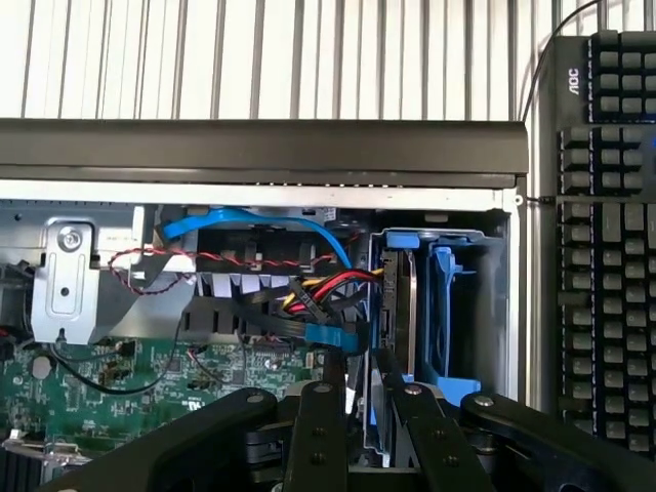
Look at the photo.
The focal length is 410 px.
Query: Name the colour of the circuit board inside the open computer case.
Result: Green
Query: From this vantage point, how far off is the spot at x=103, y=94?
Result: Approx. 0.406 m
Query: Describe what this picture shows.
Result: A black gripper reaches into an open computer case with a circuit board, coloured cables and a blue drive bay, beside a black keyboard on a ridged pale surface.
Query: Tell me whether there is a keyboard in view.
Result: Yes, there is.
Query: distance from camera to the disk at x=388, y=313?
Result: Approx. 0.213 m
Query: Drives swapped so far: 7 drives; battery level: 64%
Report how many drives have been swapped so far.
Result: So far, 7 drives have been swapped.
